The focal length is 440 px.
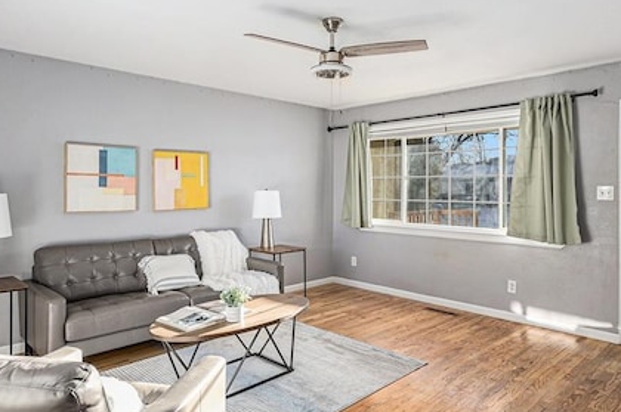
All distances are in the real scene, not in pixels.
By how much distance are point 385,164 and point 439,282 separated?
1.70 m

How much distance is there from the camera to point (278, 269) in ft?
15.4

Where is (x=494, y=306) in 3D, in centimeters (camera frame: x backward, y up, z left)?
(-476, -107, -197)

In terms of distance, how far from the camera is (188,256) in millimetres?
4477

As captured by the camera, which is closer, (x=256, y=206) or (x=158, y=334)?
(x=158, y=334)

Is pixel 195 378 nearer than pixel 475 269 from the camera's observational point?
Yes

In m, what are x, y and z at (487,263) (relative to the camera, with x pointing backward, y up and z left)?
(-4.80, -0.62, -1.91)

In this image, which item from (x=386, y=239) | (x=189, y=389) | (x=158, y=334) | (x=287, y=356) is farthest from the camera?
(x=386, y=239)

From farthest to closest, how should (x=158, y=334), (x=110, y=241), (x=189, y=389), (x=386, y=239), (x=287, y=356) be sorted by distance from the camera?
(x=386, y=239), (x=110, y=241), (x=287, y=356), (x=158, y=334), (x=189, y=389)

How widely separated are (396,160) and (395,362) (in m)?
2.94

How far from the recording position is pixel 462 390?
10.1 feet

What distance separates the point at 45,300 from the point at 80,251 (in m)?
0.69

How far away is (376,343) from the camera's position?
3968 mm

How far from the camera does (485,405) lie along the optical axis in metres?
2.87

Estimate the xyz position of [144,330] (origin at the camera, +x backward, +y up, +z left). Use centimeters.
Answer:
(-372, -102, 137)

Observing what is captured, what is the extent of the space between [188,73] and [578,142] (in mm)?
3828

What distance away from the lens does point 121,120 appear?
4.35m

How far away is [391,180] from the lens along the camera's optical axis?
5.86 m

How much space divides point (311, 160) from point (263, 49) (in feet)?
8.81

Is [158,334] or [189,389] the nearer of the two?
[189,389]

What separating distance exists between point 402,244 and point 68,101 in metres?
3.97

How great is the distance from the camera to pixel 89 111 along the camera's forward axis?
4136mm

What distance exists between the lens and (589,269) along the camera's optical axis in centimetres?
409
